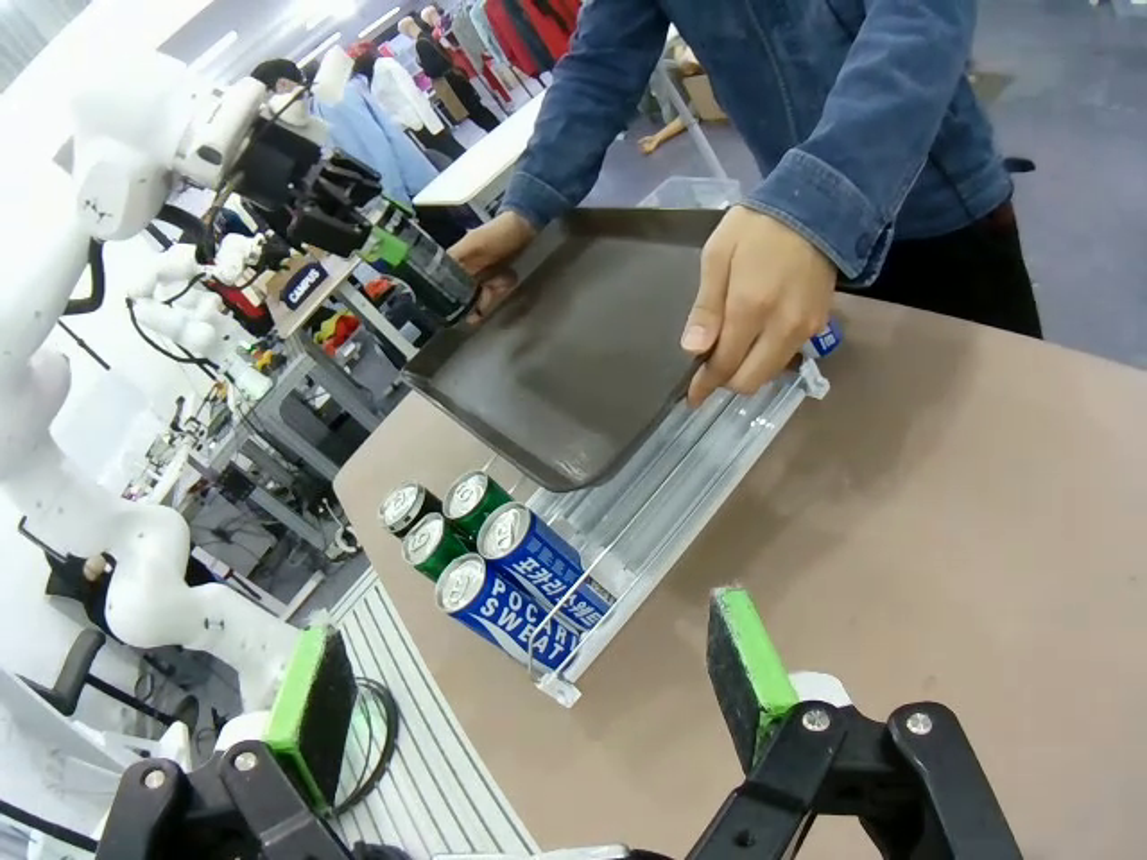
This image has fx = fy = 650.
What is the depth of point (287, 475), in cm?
298.1
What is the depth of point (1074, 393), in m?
0.42
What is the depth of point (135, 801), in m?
0.07
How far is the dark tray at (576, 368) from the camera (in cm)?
57.4
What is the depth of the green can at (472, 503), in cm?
56.5
